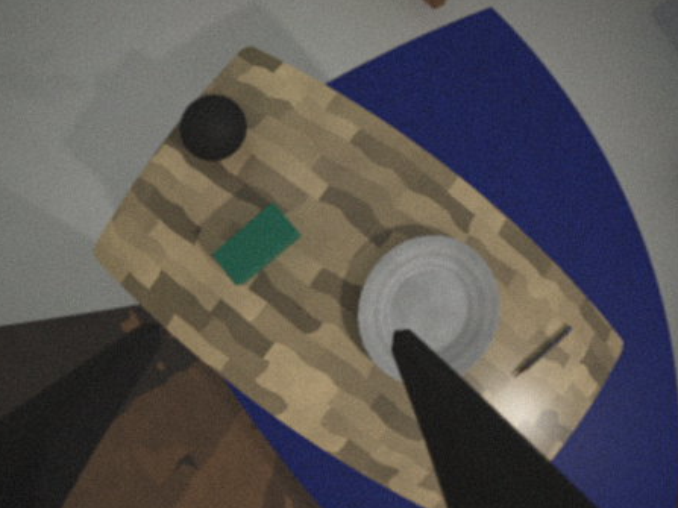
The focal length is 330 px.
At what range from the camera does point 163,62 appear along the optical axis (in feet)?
3.786

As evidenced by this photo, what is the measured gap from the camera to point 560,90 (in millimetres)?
343

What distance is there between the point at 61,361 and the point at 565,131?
80.7cm

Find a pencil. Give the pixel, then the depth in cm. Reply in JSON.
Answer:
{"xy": [545, 351], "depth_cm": 31.7}

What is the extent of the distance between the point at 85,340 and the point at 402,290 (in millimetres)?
559

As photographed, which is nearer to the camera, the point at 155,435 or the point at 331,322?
the point at 331,322

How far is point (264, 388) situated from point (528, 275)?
0.995ft

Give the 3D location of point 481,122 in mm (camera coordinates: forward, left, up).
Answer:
(336, -164, 146)

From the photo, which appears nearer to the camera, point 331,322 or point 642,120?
point 331,322

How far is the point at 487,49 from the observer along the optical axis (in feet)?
1.121

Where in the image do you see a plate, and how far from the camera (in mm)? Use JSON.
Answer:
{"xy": [430, 302], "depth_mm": 318}

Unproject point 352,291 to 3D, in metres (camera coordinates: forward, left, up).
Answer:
(0.320, -0.013, -0.036)

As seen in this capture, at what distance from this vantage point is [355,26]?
1.185 m

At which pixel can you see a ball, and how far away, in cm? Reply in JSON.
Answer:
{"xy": [213, 128], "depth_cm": 26.2}

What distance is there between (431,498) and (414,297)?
0.246m

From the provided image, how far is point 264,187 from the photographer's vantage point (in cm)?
32.3

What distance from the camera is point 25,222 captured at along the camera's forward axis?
1.098 meters

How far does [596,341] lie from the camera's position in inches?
12.87

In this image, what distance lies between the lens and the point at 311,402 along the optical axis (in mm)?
314

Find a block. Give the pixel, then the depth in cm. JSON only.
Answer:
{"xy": [257, 244], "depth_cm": 28.5}

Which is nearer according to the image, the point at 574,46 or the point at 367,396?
the point at 367,396
